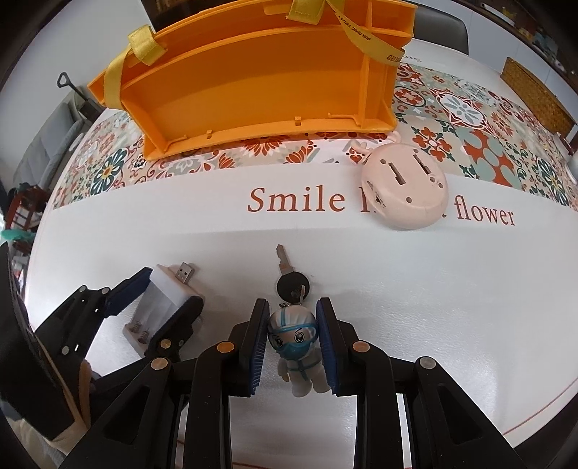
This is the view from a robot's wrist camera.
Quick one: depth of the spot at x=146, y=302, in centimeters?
15.8 centimeters
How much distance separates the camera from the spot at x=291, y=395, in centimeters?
12.9 centimeters
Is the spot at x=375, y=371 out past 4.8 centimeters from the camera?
yes
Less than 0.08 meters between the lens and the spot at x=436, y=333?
no
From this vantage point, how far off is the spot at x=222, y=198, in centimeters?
19.1 centimeters
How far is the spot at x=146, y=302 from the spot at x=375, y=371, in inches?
7.1 inches
